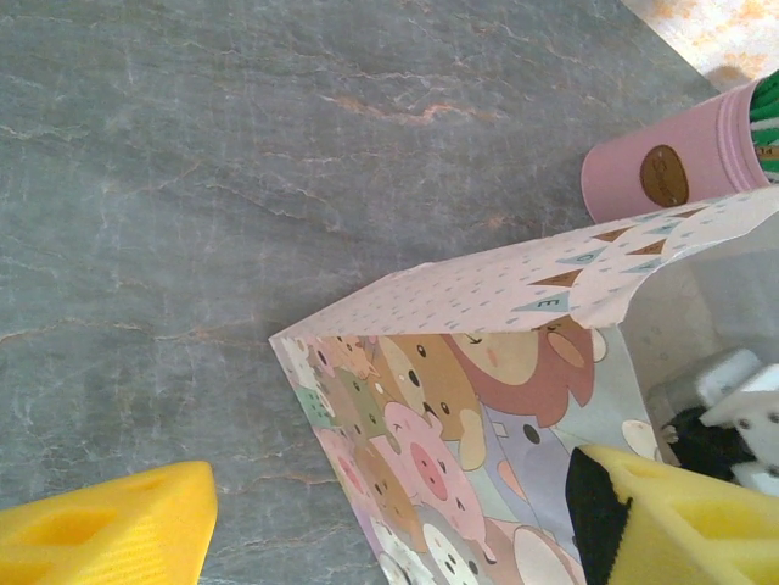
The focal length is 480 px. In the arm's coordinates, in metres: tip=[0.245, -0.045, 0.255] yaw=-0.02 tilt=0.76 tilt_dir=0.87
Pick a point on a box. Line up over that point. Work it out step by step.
Box: at (450, 384)
Going straight down, the gripper lands at: (196, 389)
Offset right in the picture ≈ 0.051 m
Offset up in the picture ≈ 0.012 m
Picture right, in the arm's axes = (cos(yaw), sin(yaw)) = (cos(-0.02), sin(-0.02)) = (1.000, -0.020)
Picture up, in the arm's axes = (-sin(yaw), cos(yaw)) = (0.020, 1.000)
Move = offset right * picture right + offset up * picture up = 0.051 * (1.000, -0.020) + 0.012 * (0.020, 1.000) = (0.051, 0.011) m
Goal = tip + move = (0.245, -0.045) + (0.051, 0.011) = (0.296, -0.034) m
Length of the move = sqrt(0.051^2 + 0.011^2) = 0.052 m
Lined up before moving (within 0.02 m)? 0.052 >= 0.02, so no
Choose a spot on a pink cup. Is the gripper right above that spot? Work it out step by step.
Pink cup: at (696, 155)
Going straight down, the gripper lands at: (196, 389)
Offset right in the picture ≈ 0.366 m
Offset up in the picture ≈ 0.182 m
Picture right, in the arm's axes = (cos(yaw), sin(yaw)) = (cos(-0.02), sin(-0.02)) = (1.000, -0.020)
Picture up, in the arm's axes = (-sin(yaw), cos(yaw)) = (0.020, 1.000)
Move = offset right * picture right + offset up * picture up = 0.366 * (1.000, -0.020) + 0.182 * (0.020, 1.000) = (0.370, 0.175) m
Goal = tip + move = (0.245, -0.045) + (0.370, 0.175) = (0.615, 0.130) m
Length of the move = sqrt(0.370^2 + 0.175^2) = 0.409 m
Lined up (within 0.02 m)? 0.409 >= 0.02, so no
